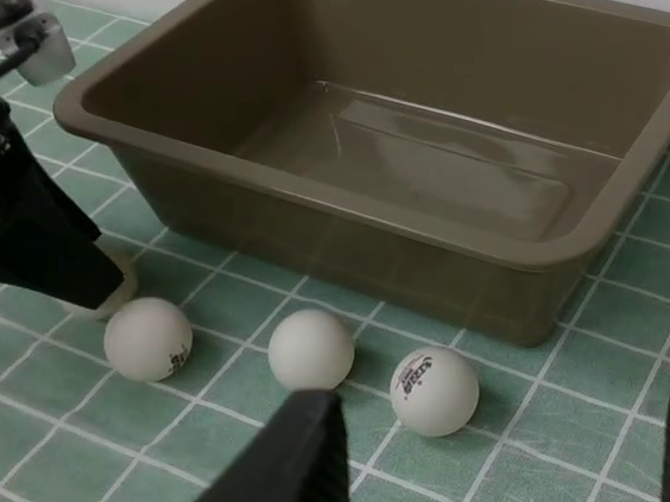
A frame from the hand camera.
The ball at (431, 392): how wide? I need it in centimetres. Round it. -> 4 centimeters.
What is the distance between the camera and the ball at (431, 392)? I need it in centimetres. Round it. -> 48 centimeters.
